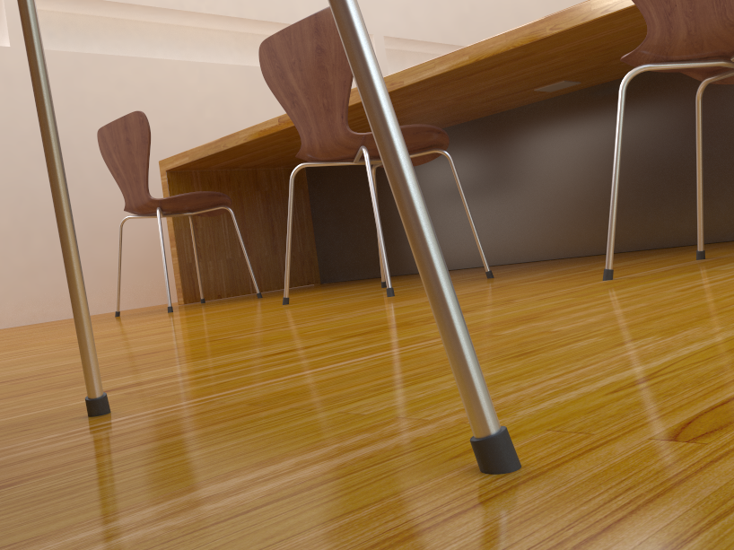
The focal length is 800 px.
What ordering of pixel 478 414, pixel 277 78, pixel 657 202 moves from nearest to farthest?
1. pixel 478 414
2. pixel 277 78
3. pixel 657 202

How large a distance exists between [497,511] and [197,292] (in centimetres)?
317

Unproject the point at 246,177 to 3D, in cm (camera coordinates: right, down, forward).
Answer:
(-54, -44, 356)

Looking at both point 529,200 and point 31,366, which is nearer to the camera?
point 31,366

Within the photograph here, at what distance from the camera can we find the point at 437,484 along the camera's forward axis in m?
0.33

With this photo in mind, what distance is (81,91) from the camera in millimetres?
3688

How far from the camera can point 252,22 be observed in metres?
4.41

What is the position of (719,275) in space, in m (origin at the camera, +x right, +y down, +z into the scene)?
(0.52, 0.00, 1.16)

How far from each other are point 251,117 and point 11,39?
124 cm

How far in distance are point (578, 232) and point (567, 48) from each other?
2.75 feet

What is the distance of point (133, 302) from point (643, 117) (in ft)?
8.02

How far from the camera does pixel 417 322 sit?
3.51 ft

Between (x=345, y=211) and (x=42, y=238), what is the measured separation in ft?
4.38

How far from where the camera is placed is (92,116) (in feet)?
12.2

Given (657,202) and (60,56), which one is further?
(60,56)

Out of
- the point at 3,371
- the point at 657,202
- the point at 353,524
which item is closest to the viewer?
the point at 353,524

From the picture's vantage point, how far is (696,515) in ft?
0.83

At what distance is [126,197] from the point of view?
2.89 m

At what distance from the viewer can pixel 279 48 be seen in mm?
2010

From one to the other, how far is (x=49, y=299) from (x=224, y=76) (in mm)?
1481

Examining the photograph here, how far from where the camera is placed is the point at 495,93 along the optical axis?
8.27 feet

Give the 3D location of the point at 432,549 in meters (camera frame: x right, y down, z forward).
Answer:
(0.02, 0.09, 0.26)

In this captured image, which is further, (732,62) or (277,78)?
(277,78)
